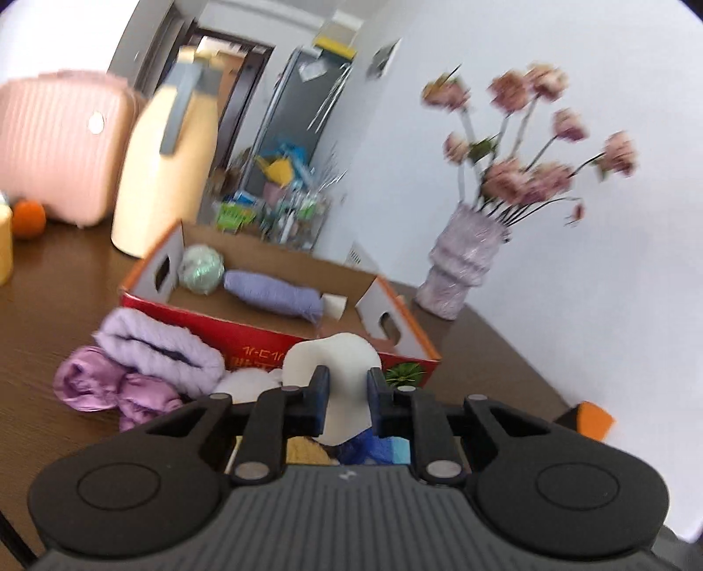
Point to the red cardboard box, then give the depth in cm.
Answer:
(281, 338), 28.3 cm

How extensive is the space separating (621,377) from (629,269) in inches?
8.58

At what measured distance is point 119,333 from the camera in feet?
0.64

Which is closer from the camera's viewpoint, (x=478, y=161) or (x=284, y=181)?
(x=478, y=161)

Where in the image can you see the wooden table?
[57,308]

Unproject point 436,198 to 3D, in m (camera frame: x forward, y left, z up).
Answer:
(1.159, -0.322, 0.353)

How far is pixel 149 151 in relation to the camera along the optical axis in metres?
0.35

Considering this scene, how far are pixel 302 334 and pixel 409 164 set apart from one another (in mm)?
1192

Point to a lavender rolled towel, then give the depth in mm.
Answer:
(275, 292), 417 mm

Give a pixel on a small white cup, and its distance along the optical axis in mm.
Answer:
(336, 305), 499 mm

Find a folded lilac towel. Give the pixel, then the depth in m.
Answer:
(163, 347), 0.215 m

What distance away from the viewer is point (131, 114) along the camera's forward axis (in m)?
0.36

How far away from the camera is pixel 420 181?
127.4 centimetres

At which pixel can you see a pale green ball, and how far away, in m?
(202, 269), 0.391 m

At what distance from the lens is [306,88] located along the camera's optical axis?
2.56m

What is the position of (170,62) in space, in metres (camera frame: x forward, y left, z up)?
(2.798, 2.171, 2.803)

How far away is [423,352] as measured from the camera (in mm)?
376

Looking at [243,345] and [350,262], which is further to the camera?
[350,262]

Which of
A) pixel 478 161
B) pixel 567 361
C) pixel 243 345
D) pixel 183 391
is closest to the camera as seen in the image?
pixel 183 391

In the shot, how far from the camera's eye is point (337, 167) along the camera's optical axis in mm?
2225

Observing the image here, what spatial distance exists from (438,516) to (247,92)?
4.92 m

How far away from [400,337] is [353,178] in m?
1.67

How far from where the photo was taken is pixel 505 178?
0.45 m
